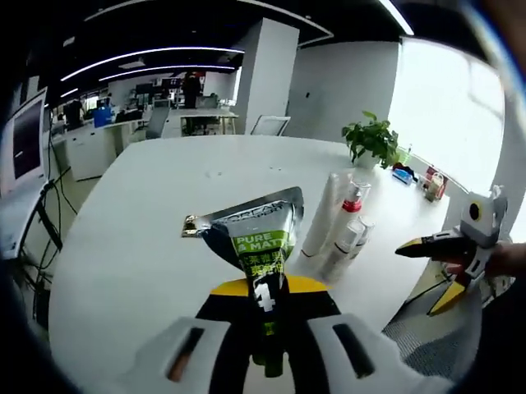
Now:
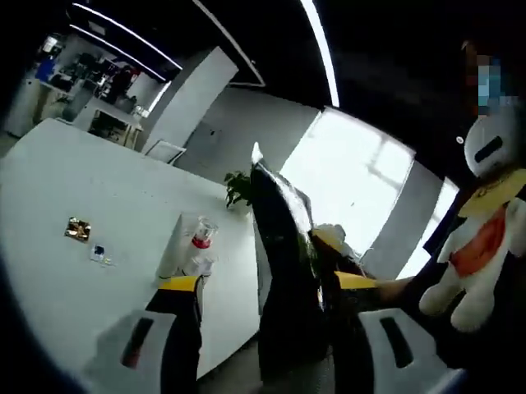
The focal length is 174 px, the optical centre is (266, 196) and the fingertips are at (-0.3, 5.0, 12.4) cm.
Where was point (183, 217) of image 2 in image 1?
[333, 178]
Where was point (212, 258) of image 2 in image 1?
[368, 221]
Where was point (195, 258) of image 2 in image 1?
[350, 225]
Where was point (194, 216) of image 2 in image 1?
[342, 175]
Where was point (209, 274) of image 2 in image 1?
[365, 241]
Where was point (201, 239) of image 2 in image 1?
[352, 201]
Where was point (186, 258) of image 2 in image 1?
[336, 228]
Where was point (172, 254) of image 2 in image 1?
[322, 226]
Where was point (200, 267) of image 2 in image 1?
[357, 235]
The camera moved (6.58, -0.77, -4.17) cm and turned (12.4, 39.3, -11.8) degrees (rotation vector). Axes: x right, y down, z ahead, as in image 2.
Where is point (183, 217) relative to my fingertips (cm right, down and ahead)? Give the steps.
Same point in image 1: (333, 178)
Lens distortion: too large to triangulate
Depth ~ 24.8 cm
Right of the camera ~ -12.9 cm
Down from the camera ~ 3.1 cm
Offset = (right, down, depth) - fingertips = (-12.9, 3.1, 24.8) - (-0.3, 5.0, 12.4) = (-12.6, -1.9, 12.4) cm
Between the fingers? no
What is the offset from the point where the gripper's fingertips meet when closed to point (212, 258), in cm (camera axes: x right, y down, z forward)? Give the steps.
Same point in image 1: (368, 221)
Lens distortion: too large to triangulate
Depth ~ 30.5 cm
Right of the camera ~ -10.2 cm
Down from the camera ~ 11.7 cm
Offset = (right, down, depth) - fingertips = (-10.2, 11.7, 30.5) - (-0.3, 5.0, 12.4) = (-9.9, 6.7, 18.1) cm
Between the fingers? no
